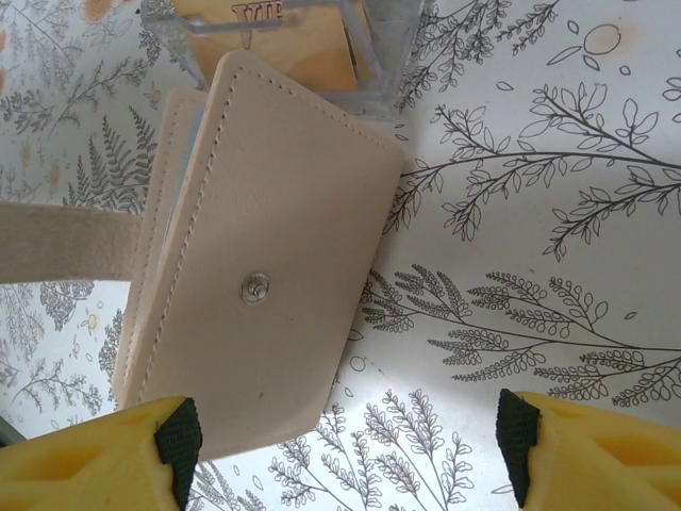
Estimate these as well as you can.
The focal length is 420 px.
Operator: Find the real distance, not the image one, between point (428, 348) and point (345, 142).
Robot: 2.9 inches.
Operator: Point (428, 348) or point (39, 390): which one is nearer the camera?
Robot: Point (428, 348).
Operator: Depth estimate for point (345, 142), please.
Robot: 4.7 inches.
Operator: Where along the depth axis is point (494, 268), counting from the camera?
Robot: 5.1 inches.
